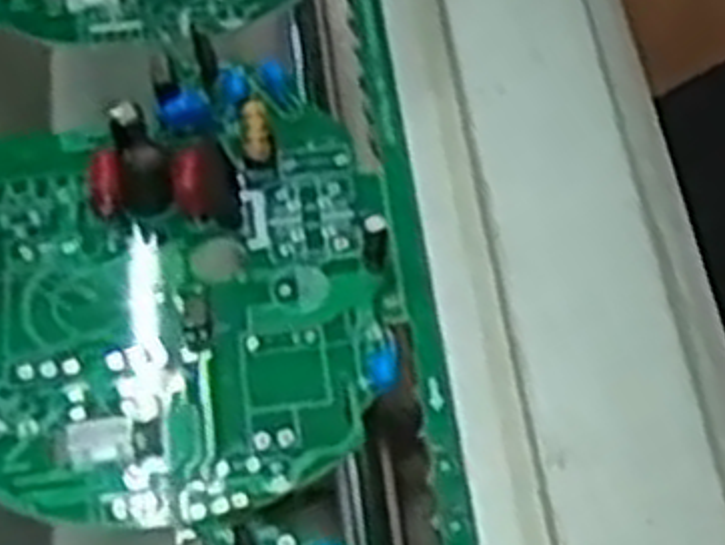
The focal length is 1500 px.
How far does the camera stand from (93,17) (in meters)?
0.31

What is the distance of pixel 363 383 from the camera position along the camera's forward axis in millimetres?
261

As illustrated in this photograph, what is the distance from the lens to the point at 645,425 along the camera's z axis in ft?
0.79

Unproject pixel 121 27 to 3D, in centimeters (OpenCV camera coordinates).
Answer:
(-4.9, -5.0, 31.0)

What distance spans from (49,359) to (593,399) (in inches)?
3.69

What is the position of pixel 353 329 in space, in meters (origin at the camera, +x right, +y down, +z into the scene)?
(-0.002, 0.010, 0.268)

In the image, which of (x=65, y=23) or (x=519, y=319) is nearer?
(x=519, y=319)

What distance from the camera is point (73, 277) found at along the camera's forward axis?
27.4cm

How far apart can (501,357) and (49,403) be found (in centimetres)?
7.7

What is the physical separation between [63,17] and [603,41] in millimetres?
110

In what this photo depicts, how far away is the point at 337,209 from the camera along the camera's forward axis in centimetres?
28.2

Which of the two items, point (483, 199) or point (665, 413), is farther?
point (483, 199)

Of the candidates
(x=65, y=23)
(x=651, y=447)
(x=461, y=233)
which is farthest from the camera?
(x=65, y=23)

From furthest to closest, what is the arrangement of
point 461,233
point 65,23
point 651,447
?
point 65,23 > point 461,233 > point 651,447

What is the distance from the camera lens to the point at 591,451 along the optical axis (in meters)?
0.24

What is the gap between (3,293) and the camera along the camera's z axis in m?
0.27

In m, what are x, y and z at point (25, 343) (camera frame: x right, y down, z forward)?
(-0.059, 0.012, 0.268)

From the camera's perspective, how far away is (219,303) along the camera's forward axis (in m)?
0.27

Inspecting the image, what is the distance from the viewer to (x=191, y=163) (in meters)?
0.28

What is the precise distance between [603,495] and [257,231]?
8.4cm

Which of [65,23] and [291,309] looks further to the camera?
[65,23]

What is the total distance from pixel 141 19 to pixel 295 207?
5.7 cm
